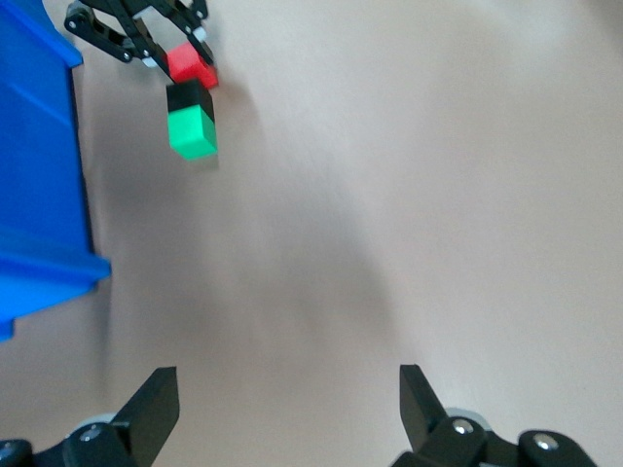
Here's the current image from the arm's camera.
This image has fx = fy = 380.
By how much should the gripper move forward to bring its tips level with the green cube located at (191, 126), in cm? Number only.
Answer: 21.5
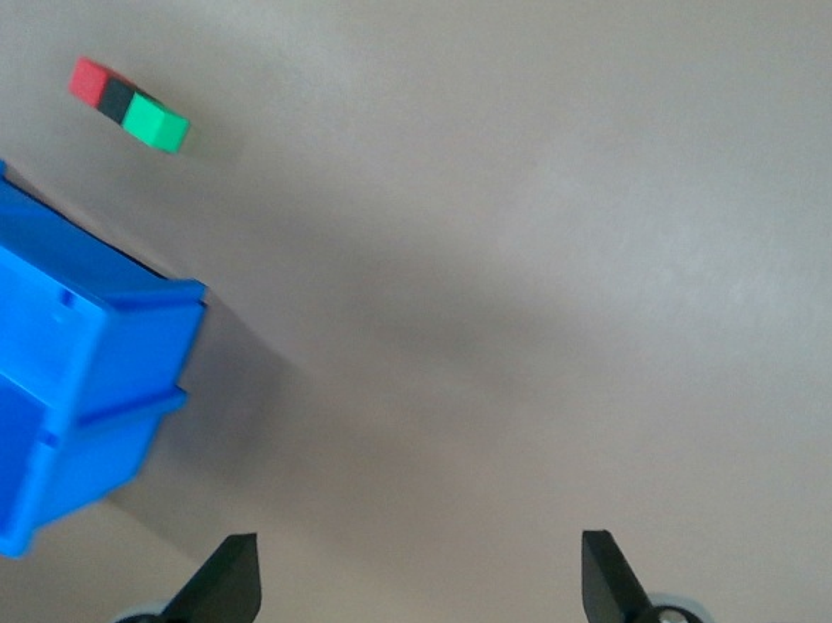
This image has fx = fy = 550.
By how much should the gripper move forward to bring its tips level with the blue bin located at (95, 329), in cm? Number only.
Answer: 26.1
